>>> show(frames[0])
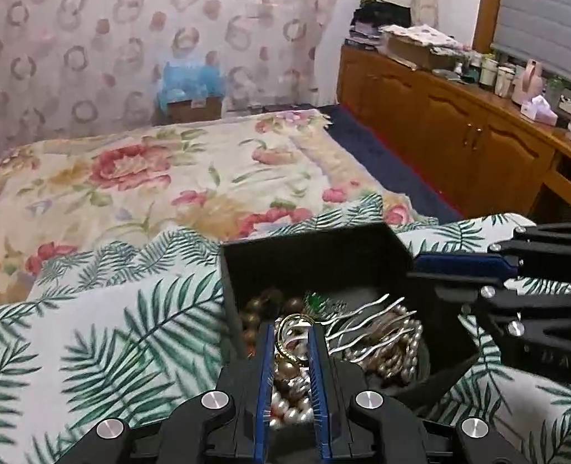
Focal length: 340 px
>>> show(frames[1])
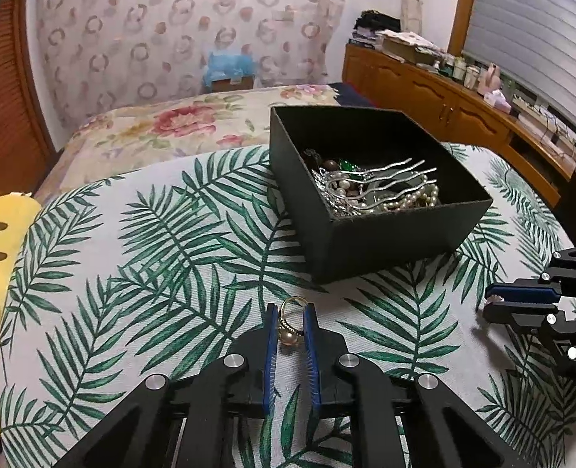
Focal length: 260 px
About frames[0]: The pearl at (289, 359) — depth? Roughly 19.1 cm.
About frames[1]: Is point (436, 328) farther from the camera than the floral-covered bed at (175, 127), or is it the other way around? The more distant is the floral-covered bed at (175, 127).
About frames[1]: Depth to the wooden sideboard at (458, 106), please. It's roughly 104.4 cm from the lens.
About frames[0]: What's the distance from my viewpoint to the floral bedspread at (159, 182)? Its depth is about 91.5 cm.
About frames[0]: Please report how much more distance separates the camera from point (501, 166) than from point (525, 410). 100.5 cm, approximately.
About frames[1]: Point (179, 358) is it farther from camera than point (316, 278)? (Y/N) N.
